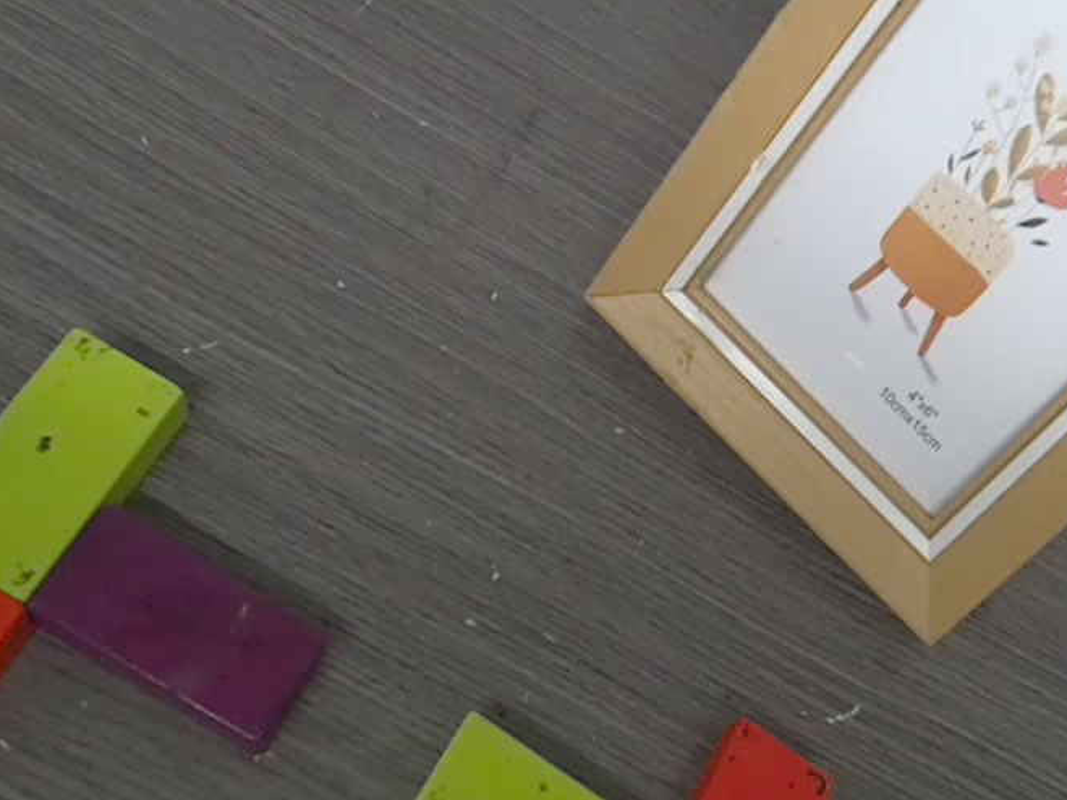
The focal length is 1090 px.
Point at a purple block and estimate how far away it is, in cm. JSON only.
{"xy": [138, 601], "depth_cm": 24.9}
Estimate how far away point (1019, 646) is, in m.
0.34
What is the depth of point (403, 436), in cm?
30.1
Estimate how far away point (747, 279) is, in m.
0.31
